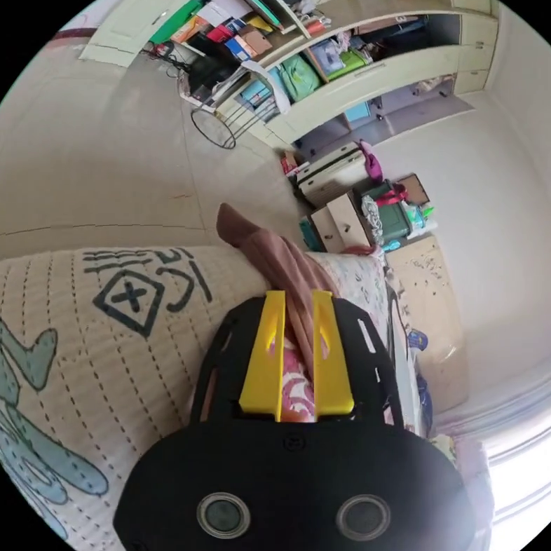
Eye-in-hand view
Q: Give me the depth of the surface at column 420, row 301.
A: 206 centimetres
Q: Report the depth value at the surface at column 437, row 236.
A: 194 centimetres
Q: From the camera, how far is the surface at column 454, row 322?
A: 186 centimetres
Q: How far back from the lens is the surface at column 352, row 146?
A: 195 centimetres
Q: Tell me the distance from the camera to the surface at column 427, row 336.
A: 202 centimetres
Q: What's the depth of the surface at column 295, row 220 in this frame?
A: 211 centimetres
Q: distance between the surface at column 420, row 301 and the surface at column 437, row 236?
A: 88 centimetres
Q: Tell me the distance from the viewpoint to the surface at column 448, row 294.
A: 190 centimetres
